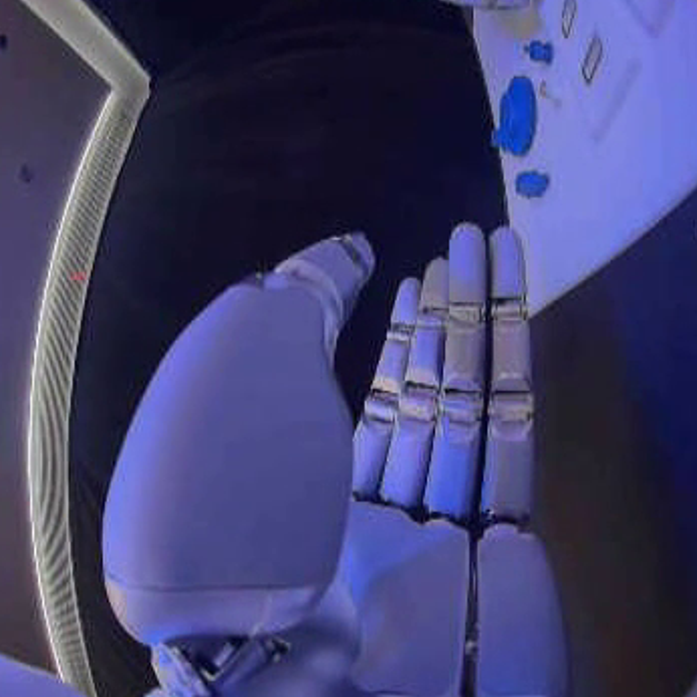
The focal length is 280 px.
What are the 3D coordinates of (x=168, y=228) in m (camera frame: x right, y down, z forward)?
(-0.720, -0.388, 0.887)

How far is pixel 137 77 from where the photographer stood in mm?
1032

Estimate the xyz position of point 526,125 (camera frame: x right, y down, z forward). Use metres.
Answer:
(0.159, -0.152, 0.176)

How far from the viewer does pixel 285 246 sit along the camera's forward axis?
75.5 cm

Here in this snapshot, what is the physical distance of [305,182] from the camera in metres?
0.764

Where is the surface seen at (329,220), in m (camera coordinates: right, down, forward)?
(-0.052, -0.291, 0.729)

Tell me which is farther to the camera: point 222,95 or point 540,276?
point 222,95

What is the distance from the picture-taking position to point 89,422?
2.928ft

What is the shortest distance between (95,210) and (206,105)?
0.760 m

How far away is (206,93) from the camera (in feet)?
3.120

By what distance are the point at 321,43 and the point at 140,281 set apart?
3.623 feet

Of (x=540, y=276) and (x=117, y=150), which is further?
(x=117, y=150)

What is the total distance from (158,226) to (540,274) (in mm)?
1246

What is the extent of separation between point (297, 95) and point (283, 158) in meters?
0.245

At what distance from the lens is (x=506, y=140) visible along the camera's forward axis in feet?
0.691

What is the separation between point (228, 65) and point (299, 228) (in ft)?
3.094

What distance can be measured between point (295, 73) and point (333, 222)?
2.028 ft

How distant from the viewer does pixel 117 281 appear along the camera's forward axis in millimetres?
932

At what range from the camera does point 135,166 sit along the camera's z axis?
1.016m

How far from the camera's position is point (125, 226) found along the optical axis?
0.966m
